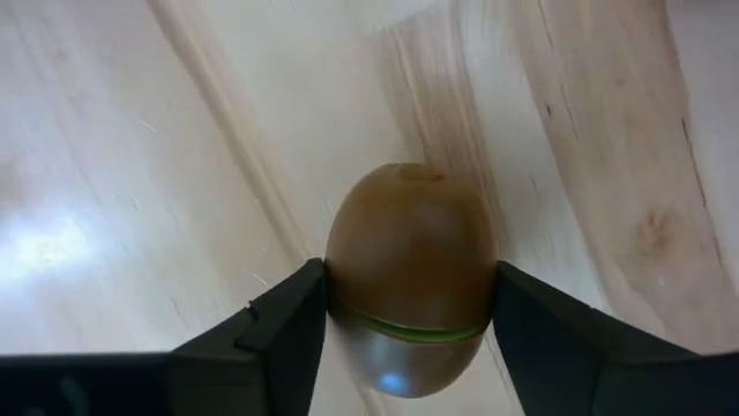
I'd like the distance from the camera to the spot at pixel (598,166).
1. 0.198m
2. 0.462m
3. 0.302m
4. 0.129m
4.

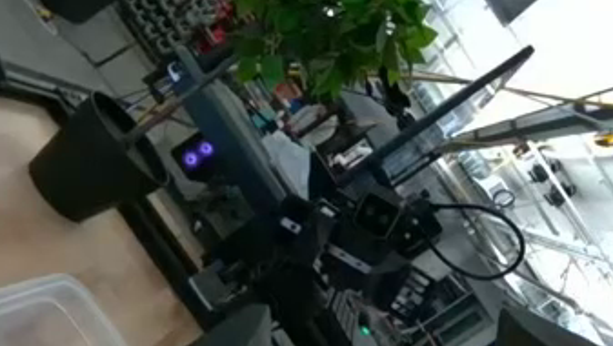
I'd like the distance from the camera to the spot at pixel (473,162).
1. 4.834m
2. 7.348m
1.

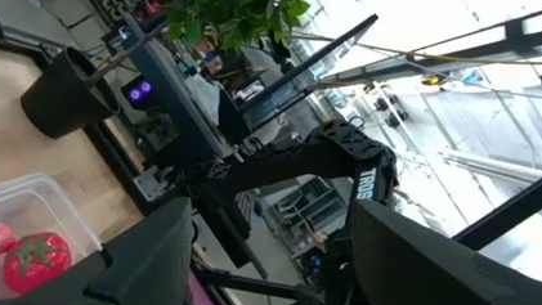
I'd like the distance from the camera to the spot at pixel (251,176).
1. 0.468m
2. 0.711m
2.

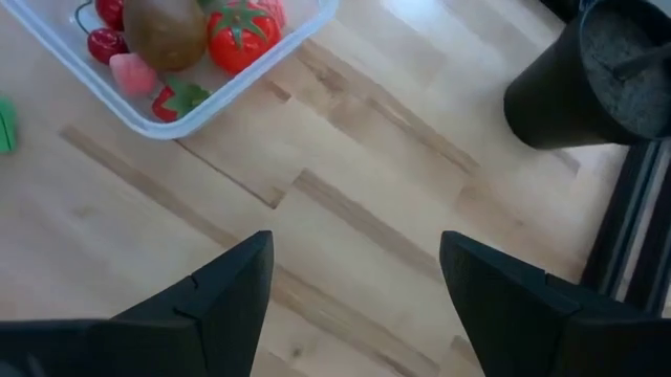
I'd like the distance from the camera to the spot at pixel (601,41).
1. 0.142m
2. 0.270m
2.

